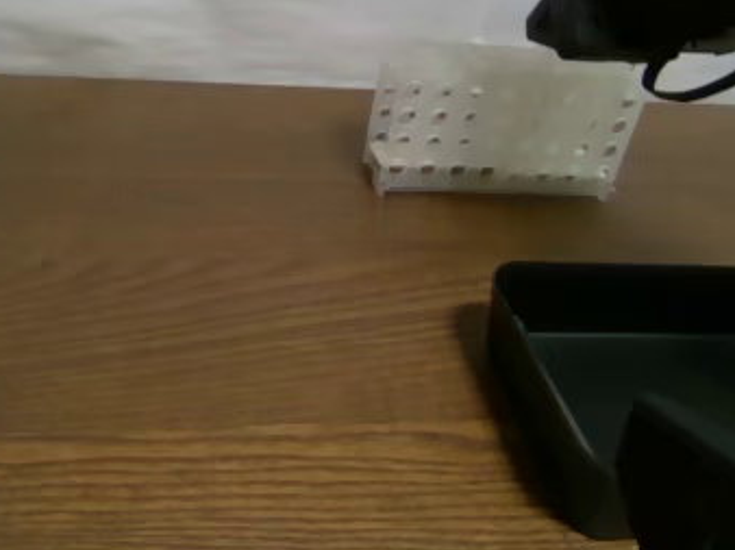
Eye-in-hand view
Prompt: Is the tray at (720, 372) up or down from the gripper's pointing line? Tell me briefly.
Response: Shift down.

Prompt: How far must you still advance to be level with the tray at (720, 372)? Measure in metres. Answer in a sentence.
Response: In the gripper's forward direction, the gap from the tips to the tray at (720, 372) measures 0.227 m.

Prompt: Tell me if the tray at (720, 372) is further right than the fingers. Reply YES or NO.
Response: YES

